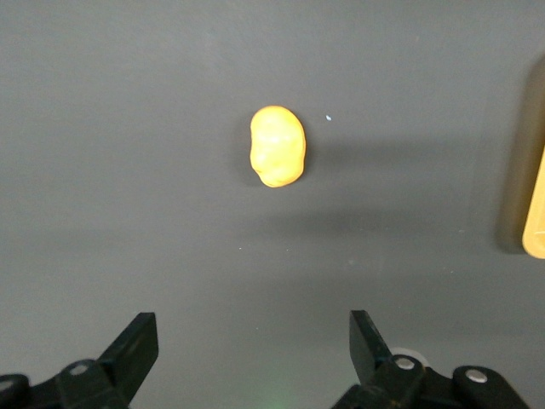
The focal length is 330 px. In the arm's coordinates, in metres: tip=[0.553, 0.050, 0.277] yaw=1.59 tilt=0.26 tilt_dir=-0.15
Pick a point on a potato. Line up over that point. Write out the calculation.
Potato: at (278, 146)
Where the gripper would land: (274, 190)
Offset right in the image ≈ 0.005 m
Offset up in the image ≈ 0.055 m
Image right, in the arm's axes = (cos(yaw), sin(yaw)) = (cos(1.59), sin(1.59)) = (-0.019, 1.000)
Image up, in the arm's axes = (-sin(yaw), cos(yaw)) = (-1.000, -0.019)
Move = offset right · image right + offset up · image up = 0.005 · (-0.019, 1.000) + 0.055 · (-1.000, -0.019) = (-0.055, 0.004) m
New position = tip + move = (0.553, 0.050) + (-0.055, 0.004) = (0.498, 0.054) m
Length of the move = √((-0.055)² + 0.004²) = 0.055 m
Already lined up (within 0.02 m)? 0.055 ≥ 0.02, so no
